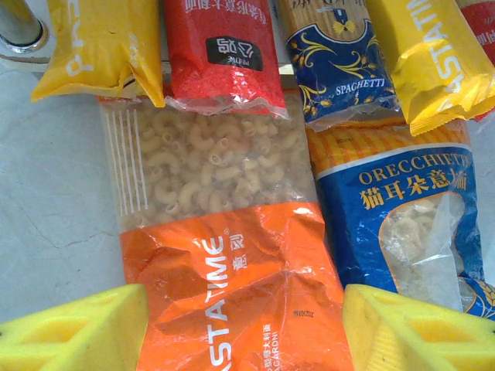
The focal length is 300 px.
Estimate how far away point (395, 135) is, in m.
0.278
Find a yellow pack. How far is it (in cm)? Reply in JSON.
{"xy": [107, 50], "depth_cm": 17.1}
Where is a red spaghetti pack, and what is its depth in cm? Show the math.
Position in the image: (222, 54)
Endpoints: (169, 59), (276, 59)
Size in pixels = 276 - 169 = 107 px
Real size ~ 7.4 cm
Depth = focal length * real size / size in pixels = 300 * 7.4 / 107 = 20.7 cm
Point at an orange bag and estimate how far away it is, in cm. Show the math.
Position in the image: (224, 227)
Endpoints: (122, 250), (323, 222)
Size in pixels = sqrt((323 - 122)**2 + (250 - 222)**2) = 203 px
Real size ~ 15.4 cm
Depth = focal length * real size / size in pixels = 300 * 15.4 / 203 = 22.8 cm
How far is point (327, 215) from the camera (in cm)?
28.2
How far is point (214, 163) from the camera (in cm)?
23.4
